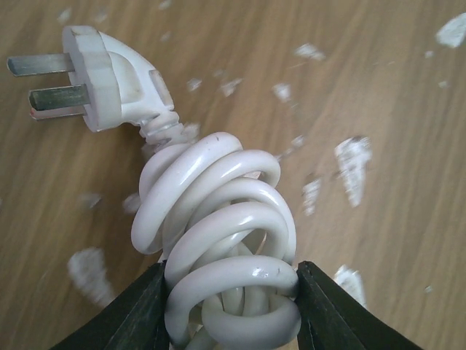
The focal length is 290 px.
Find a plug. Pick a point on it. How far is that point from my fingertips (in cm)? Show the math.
Where the fingertips would meet: at (234, 280), depth: about 9.5 cm
Plug: at (115, 89), depth: about 9.1 cm
Ahead = object depth - fingertip depth = 9.1 - 9.5 = -0.4 cm
Right of the fingertips: about -3.8 cm
Down from the fingertips: about -6.3 cm
Straight-line distance = sqrt(ahead^2 + right^2 + down^2) = sqrt((-0.4)^2 + (-3.8)^2 + (-6.3)^2) = 7.4 cm
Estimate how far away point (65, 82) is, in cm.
12.1
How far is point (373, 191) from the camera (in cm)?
14.2
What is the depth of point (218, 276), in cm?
7.2
